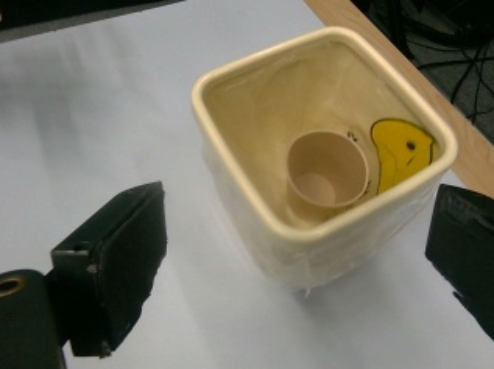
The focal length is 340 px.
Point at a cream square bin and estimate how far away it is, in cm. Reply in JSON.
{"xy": [317, 83], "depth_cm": 32.5}
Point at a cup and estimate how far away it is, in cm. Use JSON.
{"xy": [326, 159], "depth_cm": 33.7}
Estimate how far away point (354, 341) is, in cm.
31.1
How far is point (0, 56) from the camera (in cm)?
45.8
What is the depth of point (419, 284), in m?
0.340
